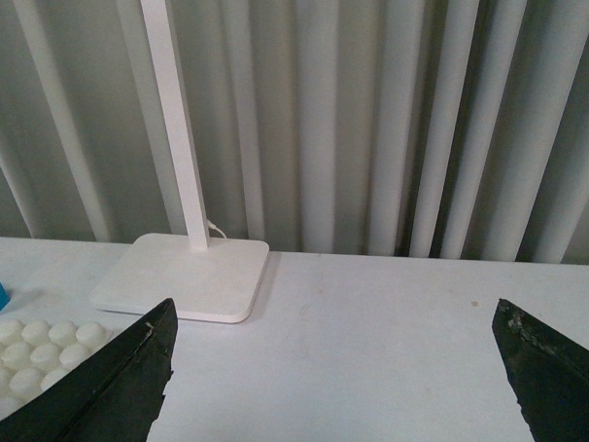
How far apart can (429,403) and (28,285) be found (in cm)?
50.3

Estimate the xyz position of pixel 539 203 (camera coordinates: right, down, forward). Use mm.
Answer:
(340, -24, 531)

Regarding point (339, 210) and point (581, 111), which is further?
point (339, 210)

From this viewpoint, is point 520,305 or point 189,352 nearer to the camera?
point 189,352

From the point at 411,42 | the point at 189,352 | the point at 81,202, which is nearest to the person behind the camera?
the point at 189,352

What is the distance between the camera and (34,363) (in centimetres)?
36.5

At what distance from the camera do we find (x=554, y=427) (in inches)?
3.11

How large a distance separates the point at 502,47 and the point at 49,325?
22.43 inches

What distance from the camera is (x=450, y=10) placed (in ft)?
1.381

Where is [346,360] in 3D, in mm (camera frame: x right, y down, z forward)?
(54, 145, 400)

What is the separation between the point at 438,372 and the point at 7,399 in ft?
1.318

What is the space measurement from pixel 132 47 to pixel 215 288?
0.323 m

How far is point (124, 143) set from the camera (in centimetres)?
57.9

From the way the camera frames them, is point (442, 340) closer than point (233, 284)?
Yes

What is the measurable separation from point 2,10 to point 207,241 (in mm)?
396

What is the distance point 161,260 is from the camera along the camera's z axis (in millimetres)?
528

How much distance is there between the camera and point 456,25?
421mm

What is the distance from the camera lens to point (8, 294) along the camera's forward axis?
488 millimetres

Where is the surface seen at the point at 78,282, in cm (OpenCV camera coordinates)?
(-28.6, 8.2, 50.9)

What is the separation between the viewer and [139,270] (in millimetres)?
509

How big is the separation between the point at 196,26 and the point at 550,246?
560 millimetres

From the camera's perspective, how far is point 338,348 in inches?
16.27

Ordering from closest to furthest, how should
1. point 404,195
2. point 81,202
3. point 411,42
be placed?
point 411,42 < point 404,195 < point 81,202
